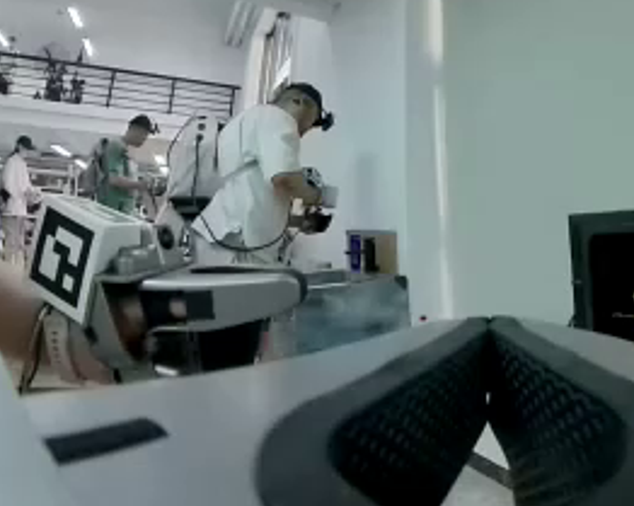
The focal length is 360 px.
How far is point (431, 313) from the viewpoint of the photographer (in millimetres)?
1702

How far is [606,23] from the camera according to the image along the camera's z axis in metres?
0.74

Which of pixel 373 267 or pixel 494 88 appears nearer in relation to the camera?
pixel 494 88

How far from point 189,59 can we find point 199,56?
198 millimetres

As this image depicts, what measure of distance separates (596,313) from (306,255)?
268.5 cm

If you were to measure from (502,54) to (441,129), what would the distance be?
0.51 m

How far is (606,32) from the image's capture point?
74.7 centimetres

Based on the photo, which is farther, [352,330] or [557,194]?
[352,330]

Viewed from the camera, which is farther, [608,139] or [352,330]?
[352,330]

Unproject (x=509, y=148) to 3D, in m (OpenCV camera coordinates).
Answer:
(0.723, -0.390, 1.244)

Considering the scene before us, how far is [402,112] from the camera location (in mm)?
1624

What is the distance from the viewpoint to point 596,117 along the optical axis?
2.793 feet

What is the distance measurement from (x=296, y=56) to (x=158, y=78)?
4900 mm

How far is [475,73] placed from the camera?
1376mm

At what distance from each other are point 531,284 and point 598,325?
33.96 inches

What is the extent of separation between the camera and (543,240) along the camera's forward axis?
1.15 meters

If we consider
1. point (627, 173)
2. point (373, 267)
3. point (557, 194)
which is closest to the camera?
point (627, 173)

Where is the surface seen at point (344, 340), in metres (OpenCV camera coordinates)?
(0.101, 0.354, 1.582)

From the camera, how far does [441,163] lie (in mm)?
1673

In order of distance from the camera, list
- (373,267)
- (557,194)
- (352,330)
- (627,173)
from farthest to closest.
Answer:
1. (373,267)
2. (352,330)
3. (557,194)
4. (627,173)

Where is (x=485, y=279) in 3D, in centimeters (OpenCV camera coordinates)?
(69.1, 14.1, 148.1)

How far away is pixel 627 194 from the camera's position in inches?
31.48

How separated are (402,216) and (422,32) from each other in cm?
95.1
